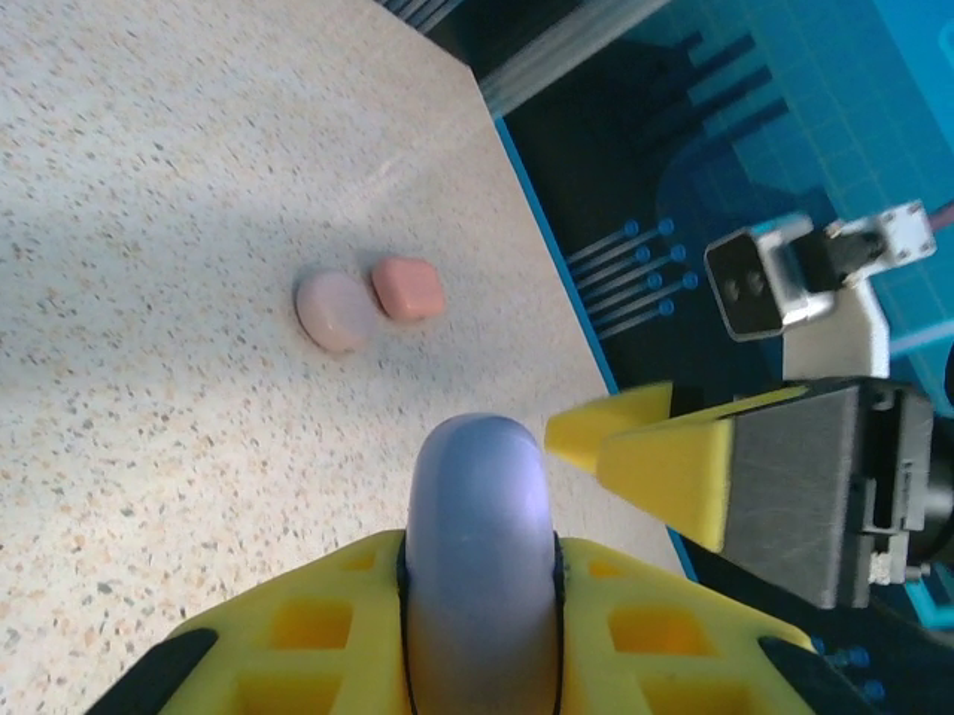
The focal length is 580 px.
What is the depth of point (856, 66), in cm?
61.1
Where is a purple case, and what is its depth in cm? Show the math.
Pixel: (477, 522)
Opposite edges: (406, 564), (555, 564)
Size in the image = 555 - 406 = 149 px
Physical size: about 1.9 cm
Distance from the camera = focal length * physical size / size in the image = 580 * 1.9 / 149 = 7.4 cm
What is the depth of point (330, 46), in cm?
47.2
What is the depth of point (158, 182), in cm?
27.9
